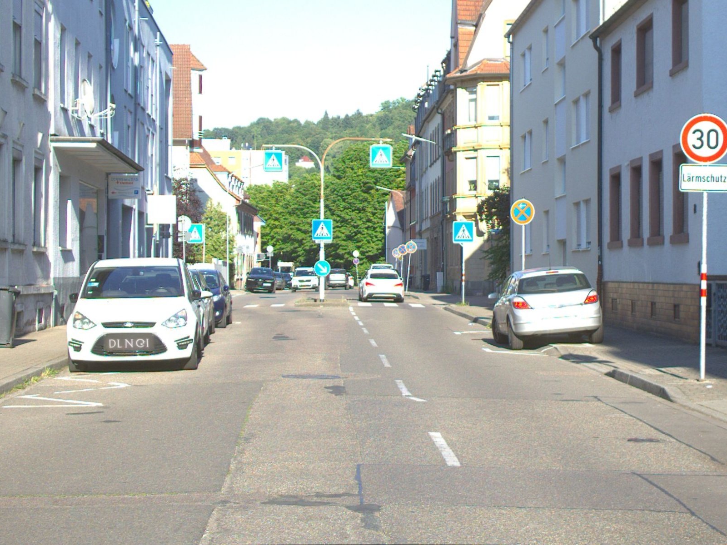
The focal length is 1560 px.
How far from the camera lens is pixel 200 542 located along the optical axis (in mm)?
8139

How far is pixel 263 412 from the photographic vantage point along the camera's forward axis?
15.5 m

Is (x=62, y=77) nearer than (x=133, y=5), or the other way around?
(x=62, y=77)

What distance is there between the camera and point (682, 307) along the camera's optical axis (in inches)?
1163

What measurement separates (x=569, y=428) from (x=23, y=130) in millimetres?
17607

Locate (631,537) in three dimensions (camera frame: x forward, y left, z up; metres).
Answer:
(8.70, -1.50, -1.47)

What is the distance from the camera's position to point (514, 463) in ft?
38.8

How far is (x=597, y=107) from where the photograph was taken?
134 feet

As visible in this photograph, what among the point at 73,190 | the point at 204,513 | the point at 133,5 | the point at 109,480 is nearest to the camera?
the point at 204,513

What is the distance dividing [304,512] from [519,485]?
197 cm

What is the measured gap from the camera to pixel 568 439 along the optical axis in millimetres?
13819

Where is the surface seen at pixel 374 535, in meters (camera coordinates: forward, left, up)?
(8.49, -0.06, -1.42)

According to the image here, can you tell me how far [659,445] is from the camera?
13.4 metres

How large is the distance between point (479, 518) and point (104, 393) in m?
9.81

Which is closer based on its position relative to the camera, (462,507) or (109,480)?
(462,507)

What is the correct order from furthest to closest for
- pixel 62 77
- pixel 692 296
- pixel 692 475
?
pixel 62 77 > pixel 692 296 > pixel 692 475

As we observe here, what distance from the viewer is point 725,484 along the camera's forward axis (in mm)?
10953

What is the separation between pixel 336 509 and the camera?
9.46 metres

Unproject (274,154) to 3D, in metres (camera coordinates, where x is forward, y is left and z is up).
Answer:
(63.82, 3.65, 4.81)

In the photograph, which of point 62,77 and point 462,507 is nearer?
point 462,507

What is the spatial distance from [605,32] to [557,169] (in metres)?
8.62

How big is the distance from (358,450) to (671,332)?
62.1 ft

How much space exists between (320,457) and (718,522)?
11.9ft
